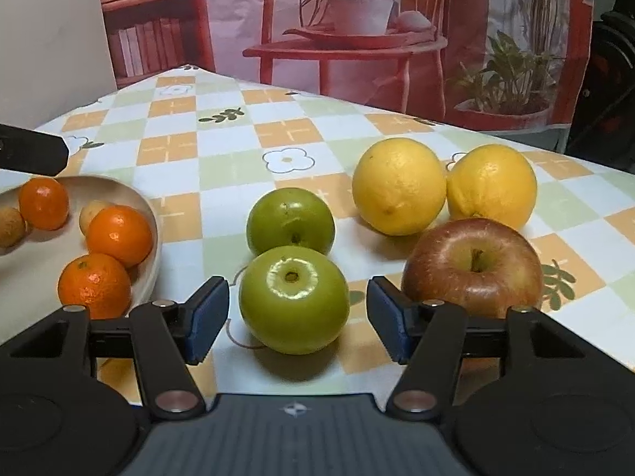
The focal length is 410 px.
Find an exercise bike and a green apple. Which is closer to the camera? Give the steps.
Exercise bike: at (623, 121), depth ≈ 91.3 cm
Green apple: at (292, 291), depth ≈ 14.0 cm
Comparison: 14.0 < 91.3
Closer to the camera: green apple
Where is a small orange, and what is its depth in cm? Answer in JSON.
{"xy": [96, 281], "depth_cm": 17.3}
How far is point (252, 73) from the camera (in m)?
0.832
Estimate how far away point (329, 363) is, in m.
0.170
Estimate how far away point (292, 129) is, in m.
0.379
